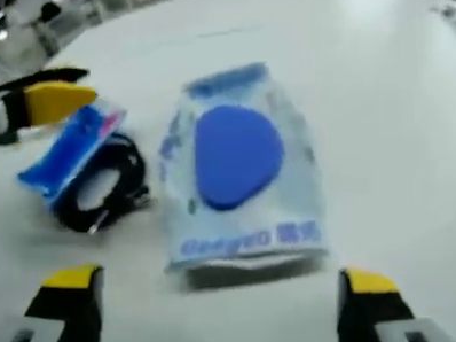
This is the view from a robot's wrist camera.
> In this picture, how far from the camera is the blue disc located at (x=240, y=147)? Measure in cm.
20.1
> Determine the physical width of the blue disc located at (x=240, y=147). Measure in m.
0.074
